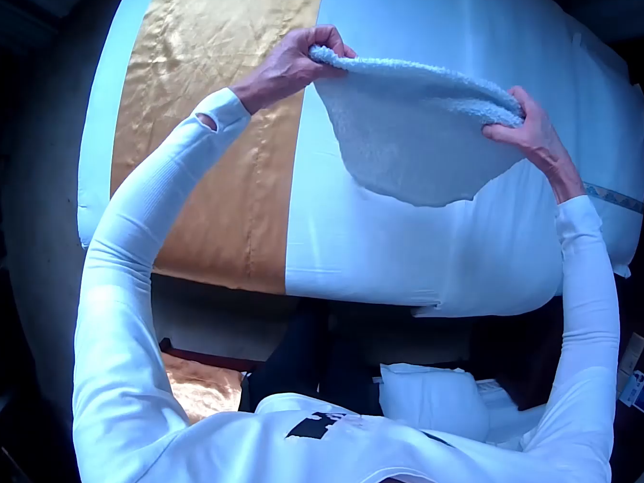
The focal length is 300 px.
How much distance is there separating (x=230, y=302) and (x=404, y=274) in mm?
688

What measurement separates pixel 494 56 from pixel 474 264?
56.4cm

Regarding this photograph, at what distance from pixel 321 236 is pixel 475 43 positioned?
2.062 ft

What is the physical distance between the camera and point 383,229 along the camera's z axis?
0.656m

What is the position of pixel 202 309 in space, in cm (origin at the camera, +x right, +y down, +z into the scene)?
(-49.5, 27.8, 112.3)

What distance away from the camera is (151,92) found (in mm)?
559

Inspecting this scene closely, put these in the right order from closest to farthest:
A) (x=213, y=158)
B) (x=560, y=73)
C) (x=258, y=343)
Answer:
(x=213, y=158), (x=560, y=73), (x=258, y=343)

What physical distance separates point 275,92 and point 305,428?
33.1 cm

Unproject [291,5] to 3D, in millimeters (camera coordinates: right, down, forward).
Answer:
(-97, -553, 533)

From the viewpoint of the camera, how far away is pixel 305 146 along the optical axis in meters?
0.611

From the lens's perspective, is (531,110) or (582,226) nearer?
(582,226)

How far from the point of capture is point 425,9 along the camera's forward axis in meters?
0.536

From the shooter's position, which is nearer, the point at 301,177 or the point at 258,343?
the point at 301,177

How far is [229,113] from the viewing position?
25.2 centimetres

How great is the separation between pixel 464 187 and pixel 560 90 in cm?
54.2

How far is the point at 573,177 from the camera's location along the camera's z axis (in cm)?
23.2

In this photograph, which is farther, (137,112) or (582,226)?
(137,112)

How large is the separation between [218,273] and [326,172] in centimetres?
35.3

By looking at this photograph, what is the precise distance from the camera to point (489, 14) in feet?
1.705

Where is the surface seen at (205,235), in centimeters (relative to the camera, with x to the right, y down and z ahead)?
(-27.3, -1.1, 65.5)

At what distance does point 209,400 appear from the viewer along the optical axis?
2.777ft

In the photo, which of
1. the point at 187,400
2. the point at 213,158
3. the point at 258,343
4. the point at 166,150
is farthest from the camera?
the point at 258,343

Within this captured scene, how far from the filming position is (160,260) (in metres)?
0.685
